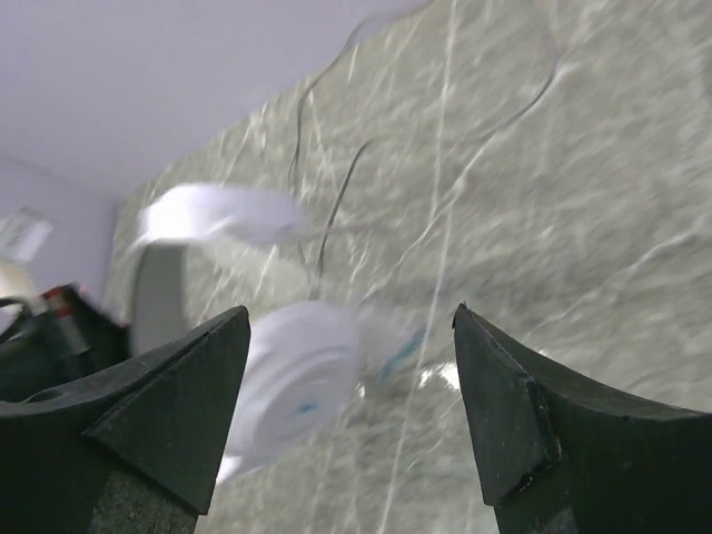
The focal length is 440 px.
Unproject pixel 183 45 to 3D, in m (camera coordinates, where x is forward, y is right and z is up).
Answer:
(0.595, -0.249, 0.302)

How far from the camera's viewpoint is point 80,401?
0.071 m

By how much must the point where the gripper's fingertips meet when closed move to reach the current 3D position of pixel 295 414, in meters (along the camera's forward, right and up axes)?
(0.084, -0.031, -0.061)

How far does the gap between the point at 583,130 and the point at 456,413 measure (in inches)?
10.78

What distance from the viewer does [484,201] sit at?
422 millimetres

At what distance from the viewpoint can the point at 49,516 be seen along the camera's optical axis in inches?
2.45

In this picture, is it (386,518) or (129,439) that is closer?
(129,439)

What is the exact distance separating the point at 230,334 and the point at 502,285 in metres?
0.307

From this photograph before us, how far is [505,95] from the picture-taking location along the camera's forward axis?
17.35 inches

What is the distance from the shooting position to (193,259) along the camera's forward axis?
69.5cm

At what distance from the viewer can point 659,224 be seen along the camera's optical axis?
0.331 meters

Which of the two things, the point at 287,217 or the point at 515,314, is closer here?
the point at 287,217

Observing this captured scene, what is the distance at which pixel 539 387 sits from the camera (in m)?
0.082

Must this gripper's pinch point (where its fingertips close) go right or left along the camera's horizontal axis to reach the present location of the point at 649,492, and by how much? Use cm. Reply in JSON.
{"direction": "right", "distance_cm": 4.0}

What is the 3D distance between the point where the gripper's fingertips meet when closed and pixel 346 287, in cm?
34.6

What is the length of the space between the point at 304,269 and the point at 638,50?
0.402 meters

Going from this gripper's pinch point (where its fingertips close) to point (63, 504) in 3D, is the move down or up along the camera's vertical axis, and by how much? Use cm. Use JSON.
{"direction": "down", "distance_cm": 1.7}

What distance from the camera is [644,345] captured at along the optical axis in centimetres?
31.6

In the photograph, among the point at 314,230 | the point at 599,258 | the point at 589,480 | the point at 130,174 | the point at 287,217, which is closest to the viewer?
the point at 589,480

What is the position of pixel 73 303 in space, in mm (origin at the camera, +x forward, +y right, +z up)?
(309, -207, -27)

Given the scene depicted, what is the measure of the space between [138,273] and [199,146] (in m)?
0.525

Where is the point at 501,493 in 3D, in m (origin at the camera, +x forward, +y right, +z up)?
(0.099, 0.031, -0.052)

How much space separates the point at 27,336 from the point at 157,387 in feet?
0.935

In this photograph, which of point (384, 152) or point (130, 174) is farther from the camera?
point (130, 174)

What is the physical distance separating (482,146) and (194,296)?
0.471 m

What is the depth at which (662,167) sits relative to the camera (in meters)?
0.340

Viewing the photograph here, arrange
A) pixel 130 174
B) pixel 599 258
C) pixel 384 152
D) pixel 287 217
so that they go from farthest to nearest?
pixel 130 174 > pixel 384 152 > pixel 599 258 > pixel 287 217
